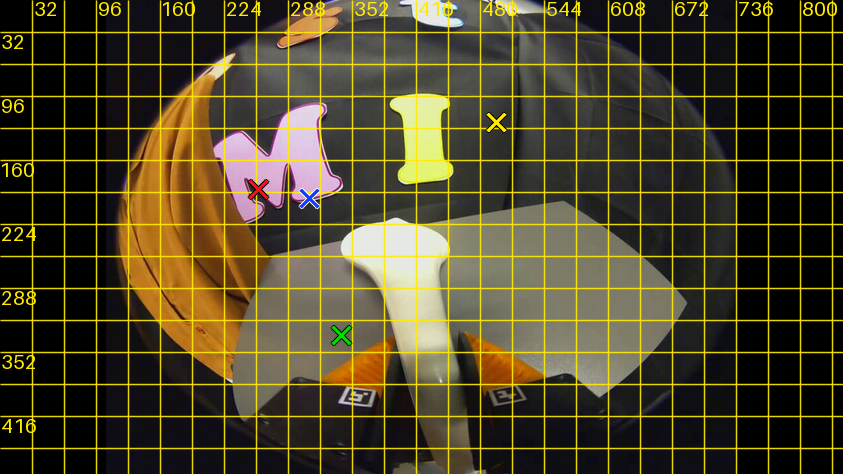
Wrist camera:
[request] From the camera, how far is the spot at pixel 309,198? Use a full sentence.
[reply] By my estimate, the spot at pixel 309,198 is 562 mm from the camera.
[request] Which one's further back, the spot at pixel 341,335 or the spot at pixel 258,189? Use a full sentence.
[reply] Measured from the camera, the farther of the spot at pixel 341,335 and the spot at pixel 258,189 is the spot at pixel 258,189.
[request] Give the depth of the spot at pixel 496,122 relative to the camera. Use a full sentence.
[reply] The distance between the lens and the spot at pixel 496,122 is 591 mm.
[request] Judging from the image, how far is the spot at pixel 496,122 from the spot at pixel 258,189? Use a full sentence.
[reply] The Euclidean distance from the spot at pixel 496,122 to the spot at pixel 258,189 measures 780 mm.
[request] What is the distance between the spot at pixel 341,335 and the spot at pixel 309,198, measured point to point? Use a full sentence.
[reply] A straight line from the spot at pixel 341,335 to the spot at pixel 309,198 would be 531 mm long.
